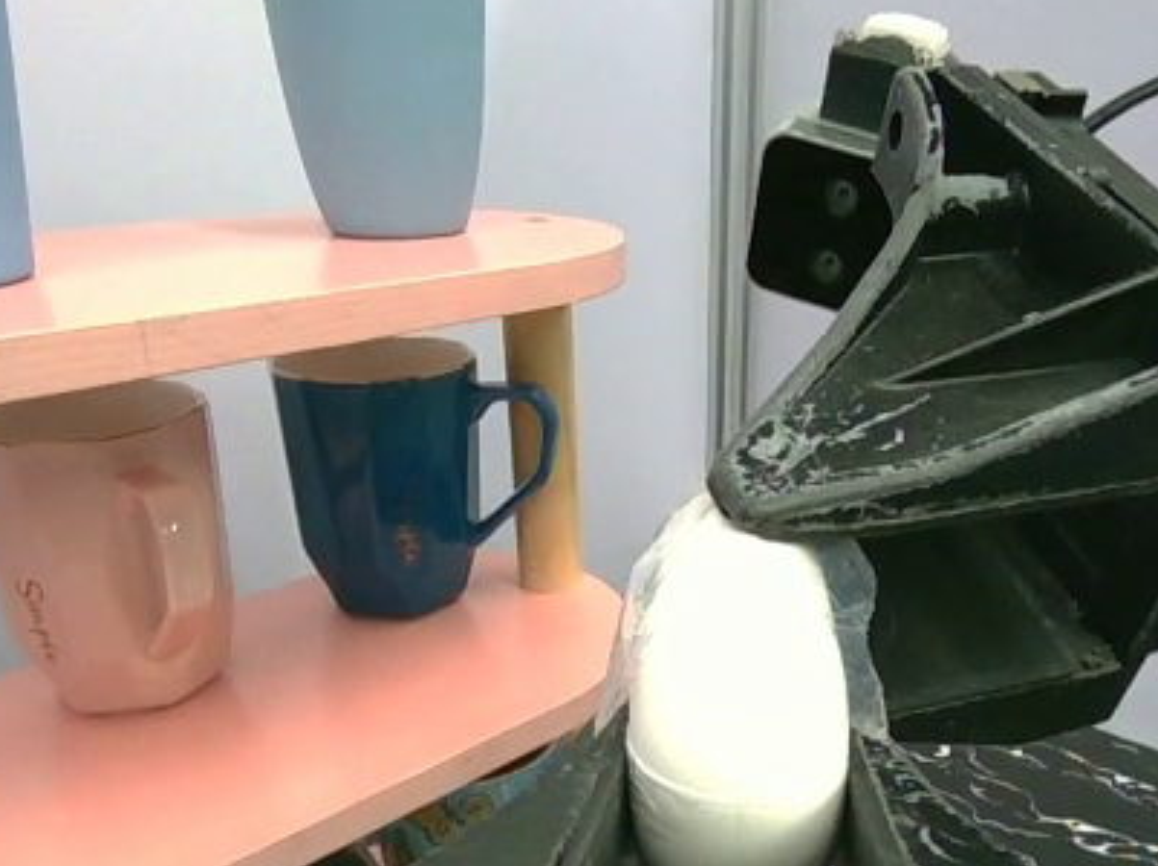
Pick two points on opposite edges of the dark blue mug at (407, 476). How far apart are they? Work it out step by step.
True size ≈ 10.6 cm
Endpoints: (296, 495), (555, 452)
Size in pixels = √((555 - 296)² + (495 - 452)²) = 263 px
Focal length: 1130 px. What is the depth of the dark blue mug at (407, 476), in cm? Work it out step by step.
Distance = focal length × true size / size in pixels = 1130 × 10.6 / 263 = 45.5 cm
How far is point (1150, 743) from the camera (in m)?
0.818
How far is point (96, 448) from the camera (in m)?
0.362
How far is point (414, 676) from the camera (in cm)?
44.9
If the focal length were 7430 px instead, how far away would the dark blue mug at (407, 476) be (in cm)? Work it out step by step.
Distance = focal length × true size / size in pixels = 7430 × 10.6 / 263 = 299.5 cm
